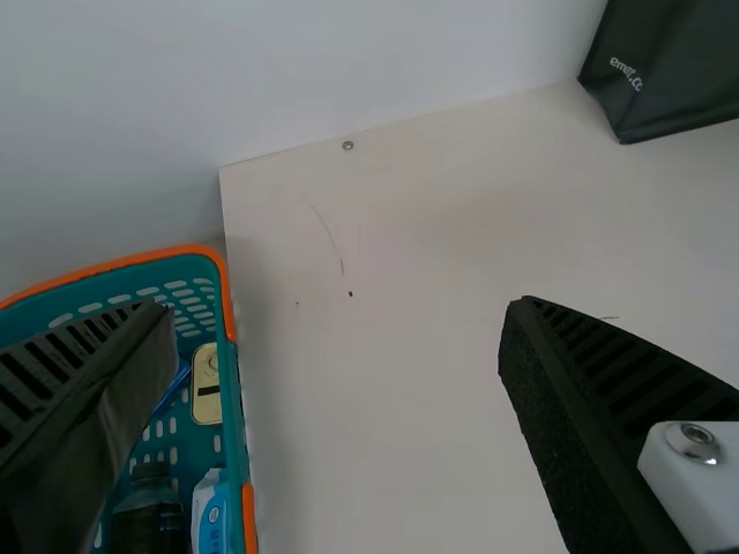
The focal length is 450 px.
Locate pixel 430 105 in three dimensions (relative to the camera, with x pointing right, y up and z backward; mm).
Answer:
(78, 211, -578)

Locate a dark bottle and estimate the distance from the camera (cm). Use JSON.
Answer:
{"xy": [148, 519], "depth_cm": 46.7}

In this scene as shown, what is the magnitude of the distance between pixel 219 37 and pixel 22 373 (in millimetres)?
442

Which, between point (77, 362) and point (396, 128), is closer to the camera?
point (77, 362)

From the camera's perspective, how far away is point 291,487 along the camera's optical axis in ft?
1.315

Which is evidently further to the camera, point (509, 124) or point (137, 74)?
point (509, 124)

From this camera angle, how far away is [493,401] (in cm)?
41.7

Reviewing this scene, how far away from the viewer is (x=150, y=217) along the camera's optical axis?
2.025 ft

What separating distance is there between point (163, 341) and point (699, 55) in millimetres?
581

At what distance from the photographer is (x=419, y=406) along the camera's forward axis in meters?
0.422

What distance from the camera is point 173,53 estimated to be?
439 mm

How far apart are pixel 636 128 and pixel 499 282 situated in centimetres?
26.1

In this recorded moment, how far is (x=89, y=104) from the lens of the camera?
0.460m

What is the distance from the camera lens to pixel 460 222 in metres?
0.510

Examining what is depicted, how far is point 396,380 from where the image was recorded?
436 mm

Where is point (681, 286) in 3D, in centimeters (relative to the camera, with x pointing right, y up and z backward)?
(31.4, -1.7, -44.8)

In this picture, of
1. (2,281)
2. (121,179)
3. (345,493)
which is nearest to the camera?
(345,493)

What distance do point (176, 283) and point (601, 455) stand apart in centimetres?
51.2
